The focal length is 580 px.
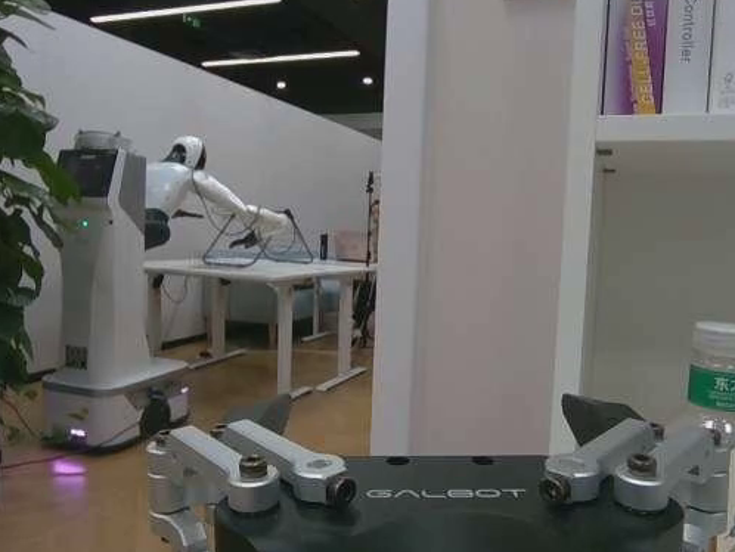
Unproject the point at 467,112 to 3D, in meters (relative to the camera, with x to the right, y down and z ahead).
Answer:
(0.115, -0.190, 0.669)

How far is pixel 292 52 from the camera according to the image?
6.635 meters

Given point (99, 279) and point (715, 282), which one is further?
point (99, 279)

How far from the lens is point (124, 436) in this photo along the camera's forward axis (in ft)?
8.145

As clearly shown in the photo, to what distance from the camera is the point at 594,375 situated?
0.626 metres

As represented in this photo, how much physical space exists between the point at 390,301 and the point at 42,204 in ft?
5.688

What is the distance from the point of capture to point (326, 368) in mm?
3931

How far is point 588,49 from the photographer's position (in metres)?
0.385

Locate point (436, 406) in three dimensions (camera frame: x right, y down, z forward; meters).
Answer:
(0.083, 0.160, 0.711)

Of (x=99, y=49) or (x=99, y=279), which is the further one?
(x=99, y=49)

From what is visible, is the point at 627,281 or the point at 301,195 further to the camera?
the point at 301,195

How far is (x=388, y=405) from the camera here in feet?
2.378

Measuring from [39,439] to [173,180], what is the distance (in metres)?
1.285

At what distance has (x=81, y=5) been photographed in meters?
6.816

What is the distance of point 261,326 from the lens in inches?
193.53

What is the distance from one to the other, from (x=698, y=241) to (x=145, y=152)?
4.026 m

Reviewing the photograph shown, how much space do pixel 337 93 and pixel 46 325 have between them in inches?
163.51
